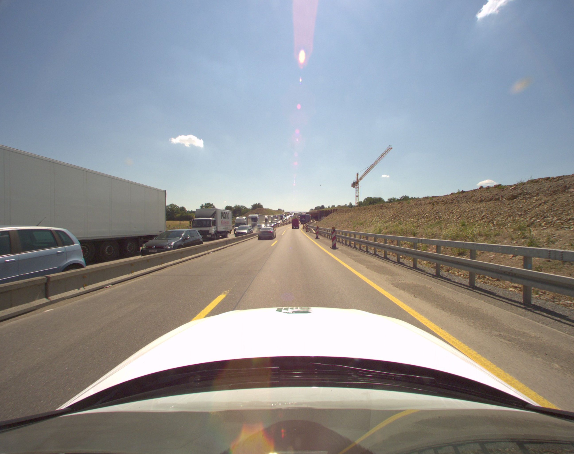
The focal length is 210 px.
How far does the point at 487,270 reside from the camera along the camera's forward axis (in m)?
4.93

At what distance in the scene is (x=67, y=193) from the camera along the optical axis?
821 cm

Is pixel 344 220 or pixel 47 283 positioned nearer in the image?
pixel 47 283

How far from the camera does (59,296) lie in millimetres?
4543

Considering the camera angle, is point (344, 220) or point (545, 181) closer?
point (545, 181)

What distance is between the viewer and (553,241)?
27.9 ft

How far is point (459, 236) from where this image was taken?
37.3 feet

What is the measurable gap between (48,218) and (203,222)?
17643 millimetres

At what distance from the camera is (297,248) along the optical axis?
1491cm

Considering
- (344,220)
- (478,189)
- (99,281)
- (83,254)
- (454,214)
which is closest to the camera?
(99,281)

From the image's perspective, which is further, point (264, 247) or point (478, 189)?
point (478, 189)

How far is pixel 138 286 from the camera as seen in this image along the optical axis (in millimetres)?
5700

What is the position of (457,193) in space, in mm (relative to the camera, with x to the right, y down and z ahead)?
(15461, -2965, 19951)

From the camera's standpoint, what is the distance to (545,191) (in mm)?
11741

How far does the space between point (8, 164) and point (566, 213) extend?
21.0 meters

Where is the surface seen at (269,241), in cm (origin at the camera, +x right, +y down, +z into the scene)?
(-220, 157, 2173)

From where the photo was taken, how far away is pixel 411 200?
91.1 ft

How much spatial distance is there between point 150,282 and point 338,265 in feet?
21.0

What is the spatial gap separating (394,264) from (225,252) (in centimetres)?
925

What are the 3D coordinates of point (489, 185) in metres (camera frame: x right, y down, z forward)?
(15.67, -3.13, 16.97)

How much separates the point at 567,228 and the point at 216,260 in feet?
49.1

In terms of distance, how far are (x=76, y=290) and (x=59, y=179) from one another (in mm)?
5683

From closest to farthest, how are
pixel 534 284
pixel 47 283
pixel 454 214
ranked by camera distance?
pixel 534 284 < pixel 47 283 < pixel 454 214
